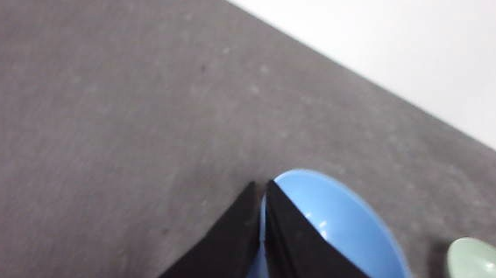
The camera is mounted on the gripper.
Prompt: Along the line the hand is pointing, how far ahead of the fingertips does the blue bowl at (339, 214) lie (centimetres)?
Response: 19.9

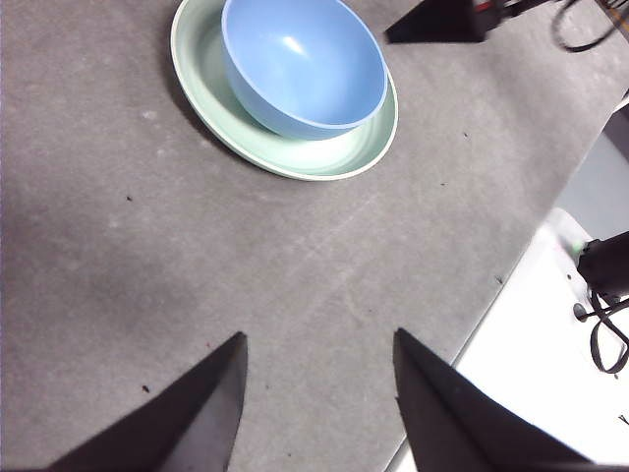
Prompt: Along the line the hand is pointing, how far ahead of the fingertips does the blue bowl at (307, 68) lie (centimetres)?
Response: 32.7

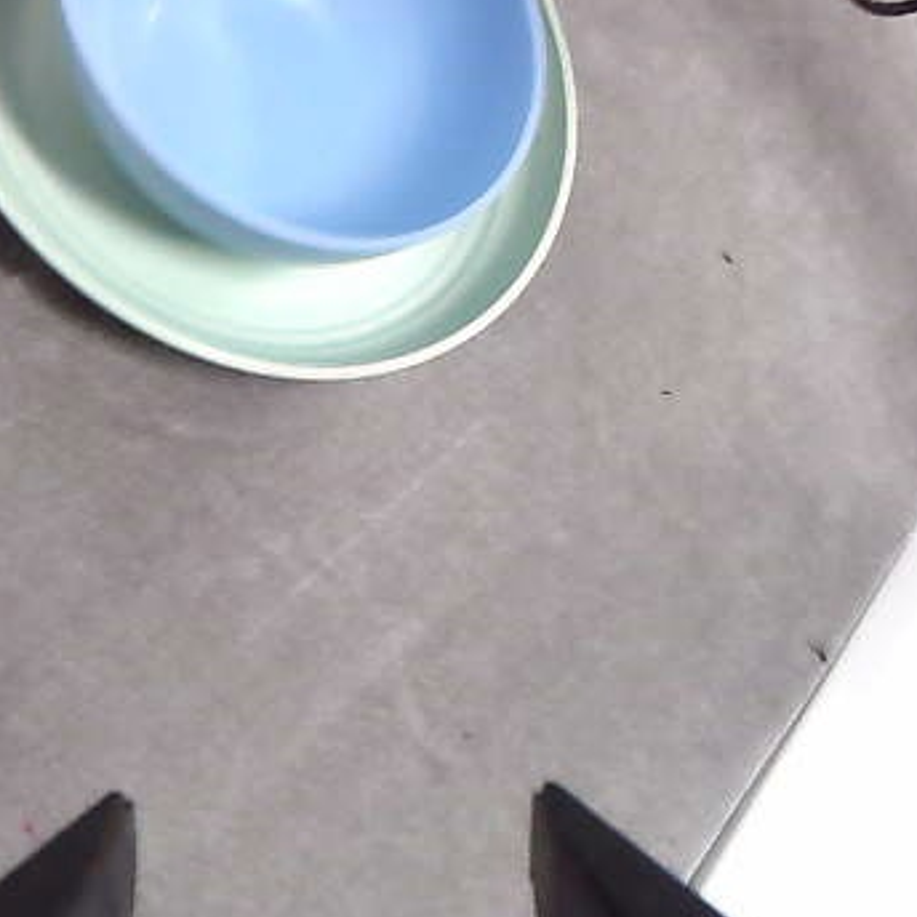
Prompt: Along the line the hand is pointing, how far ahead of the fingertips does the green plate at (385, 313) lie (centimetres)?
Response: 28.6

